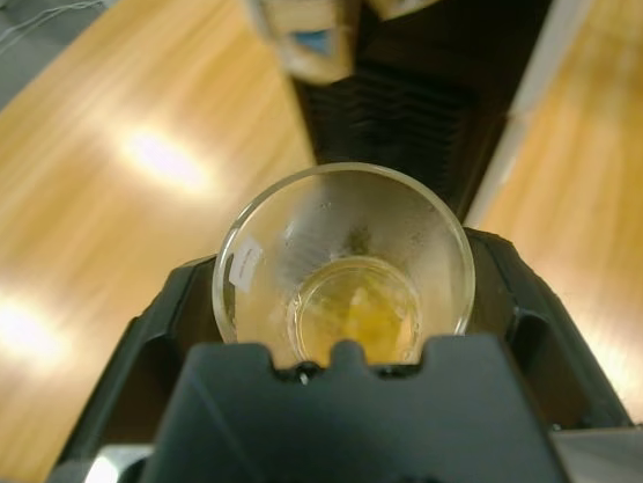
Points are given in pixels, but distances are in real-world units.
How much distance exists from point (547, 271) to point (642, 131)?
129 millimetres

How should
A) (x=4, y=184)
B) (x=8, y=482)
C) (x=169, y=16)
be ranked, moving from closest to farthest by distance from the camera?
(x=8, y=482)
(x=4, y=184)
(x=169, y=16)

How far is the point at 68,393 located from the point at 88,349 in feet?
0.09

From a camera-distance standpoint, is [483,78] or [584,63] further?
[584,63]

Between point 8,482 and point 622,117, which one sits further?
point 622,117

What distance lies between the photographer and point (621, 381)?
0.16 metres

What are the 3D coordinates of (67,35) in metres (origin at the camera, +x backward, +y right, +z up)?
(-1.821, -1.259, 1.019)

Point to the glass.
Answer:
[342, 219]

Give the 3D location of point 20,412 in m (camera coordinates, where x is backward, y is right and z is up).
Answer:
(-0.204, -0.182, -0.103)

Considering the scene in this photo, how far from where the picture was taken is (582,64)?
0.26 m

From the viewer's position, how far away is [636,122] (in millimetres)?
228

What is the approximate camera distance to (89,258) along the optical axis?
245 mm

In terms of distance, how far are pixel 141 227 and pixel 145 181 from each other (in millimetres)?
40

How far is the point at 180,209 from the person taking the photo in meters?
0.25

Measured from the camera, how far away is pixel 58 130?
1.014 feet

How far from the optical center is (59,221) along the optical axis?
0.26 meters

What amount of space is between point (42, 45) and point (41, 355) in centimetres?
226.4

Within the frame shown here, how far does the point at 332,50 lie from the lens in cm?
11.7
